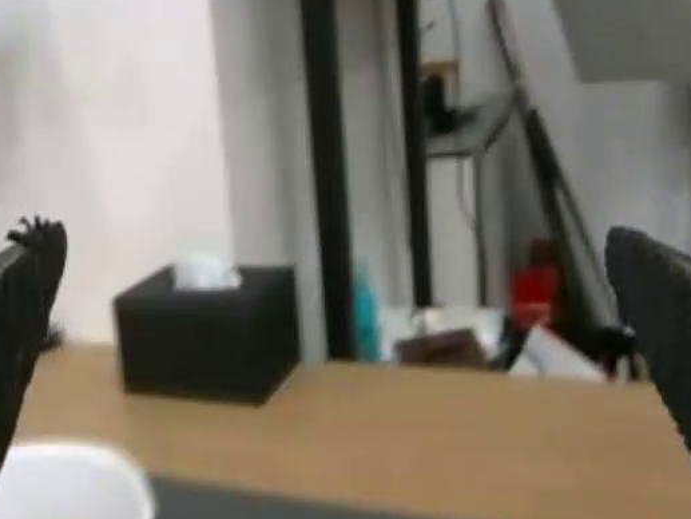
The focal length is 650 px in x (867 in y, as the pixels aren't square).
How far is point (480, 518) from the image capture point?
538mm

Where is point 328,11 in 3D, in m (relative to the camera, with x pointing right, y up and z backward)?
(-0.026, 0.257, -0.890)

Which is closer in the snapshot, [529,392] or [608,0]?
[529,392]

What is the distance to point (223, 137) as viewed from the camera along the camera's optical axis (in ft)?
2.75

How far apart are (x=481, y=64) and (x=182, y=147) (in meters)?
2.29

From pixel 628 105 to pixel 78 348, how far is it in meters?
2.49

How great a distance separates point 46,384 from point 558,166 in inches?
93.43

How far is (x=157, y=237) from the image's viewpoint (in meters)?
0.89

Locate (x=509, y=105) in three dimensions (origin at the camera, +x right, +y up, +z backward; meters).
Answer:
(0.661, 0.476, -2.713)

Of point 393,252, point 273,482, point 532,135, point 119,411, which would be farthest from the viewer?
point 532,135

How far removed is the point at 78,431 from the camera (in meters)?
0.72

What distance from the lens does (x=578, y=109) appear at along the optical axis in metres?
2.86

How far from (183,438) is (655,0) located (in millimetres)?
1407

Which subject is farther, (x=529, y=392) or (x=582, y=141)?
(x=582, y=141)

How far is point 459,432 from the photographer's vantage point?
657 millimetres

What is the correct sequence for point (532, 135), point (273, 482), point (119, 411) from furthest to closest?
point (532, 135) → point (119, 411) → point (273, 482)

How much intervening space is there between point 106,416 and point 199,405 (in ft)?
0.37

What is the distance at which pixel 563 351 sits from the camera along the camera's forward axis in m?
1.92

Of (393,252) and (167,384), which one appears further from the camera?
(393,252)

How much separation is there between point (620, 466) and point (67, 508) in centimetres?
45.8

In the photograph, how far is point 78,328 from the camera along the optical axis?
0.97 m

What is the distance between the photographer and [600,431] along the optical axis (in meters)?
0.64

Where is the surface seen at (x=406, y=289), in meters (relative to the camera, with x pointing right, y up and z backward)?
(0.149, -0.055, -1.656)
